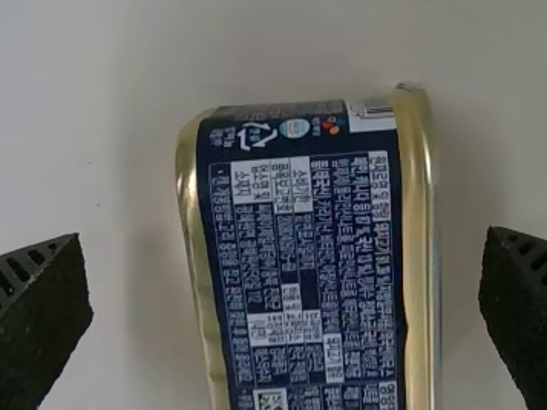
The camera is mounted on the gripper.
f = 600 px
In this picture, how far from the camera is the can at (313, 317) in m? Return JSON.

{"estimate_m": 0.120}

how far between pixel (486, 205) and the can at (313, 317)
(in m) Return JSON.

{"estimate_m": 0.076}

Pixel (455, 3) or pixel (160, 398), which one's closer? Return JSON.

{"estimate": "pixel (455, 3)"}

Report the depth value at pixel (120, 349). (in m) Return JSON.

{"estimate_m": 0.180}

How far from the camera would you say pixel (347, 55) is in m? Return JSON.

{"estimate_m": 0.160}

